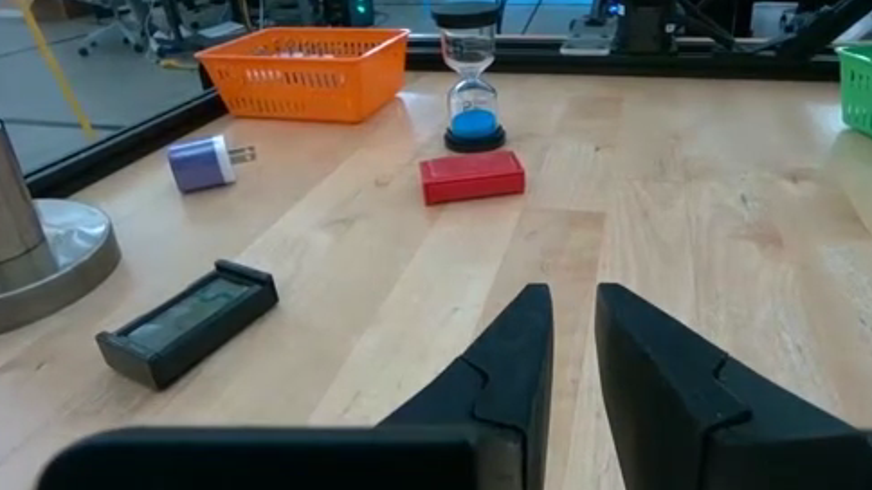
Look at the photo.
Where's the small hourglass at (467, 20) relative to you, gripper frame, all three ways in cm? A rough figure will do. Format: JSON Use signs: + is right and down and forward.
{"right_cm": -4, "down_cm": -4, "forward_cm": 30}
Am I, at my fingertips, closer than 50 cm to the red block at (471, 175)? Format: JSON
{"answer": true}
